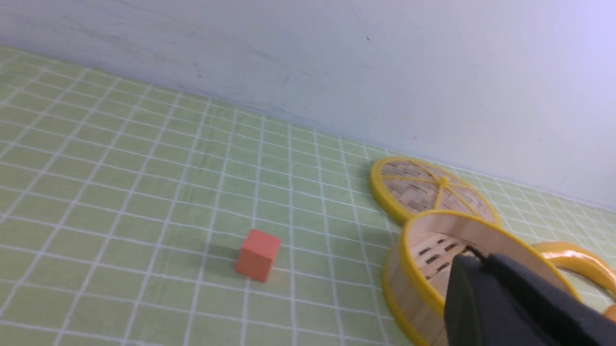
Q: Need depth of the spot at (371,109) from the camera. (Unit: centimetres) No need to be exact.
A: Roughly 79 centimetres from the viewpoint.
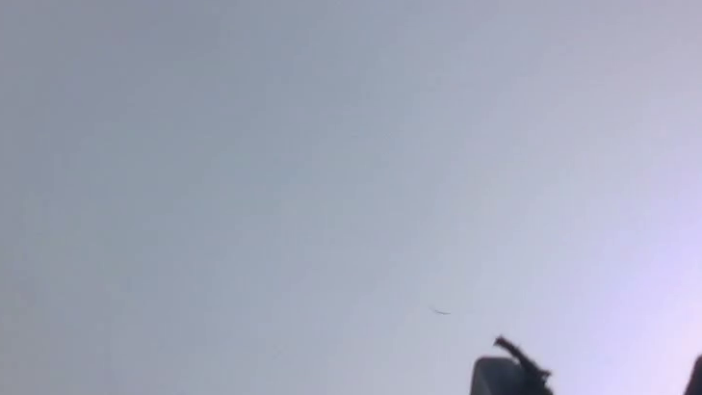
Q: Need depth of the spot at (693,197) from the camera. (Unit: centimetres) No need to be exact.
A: Roughly 80 centimetres from the viewpoint.
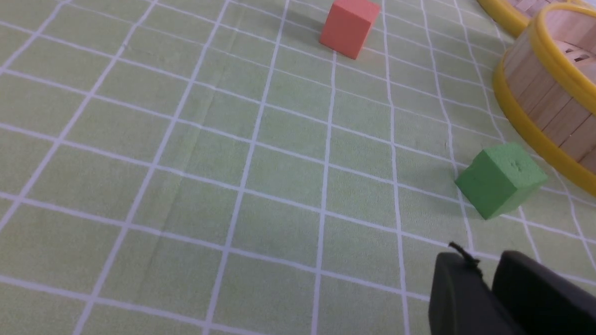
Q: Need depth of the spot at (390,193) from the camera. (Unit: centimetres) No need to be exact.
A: Roughly 29 centimetres from the viewpoint.
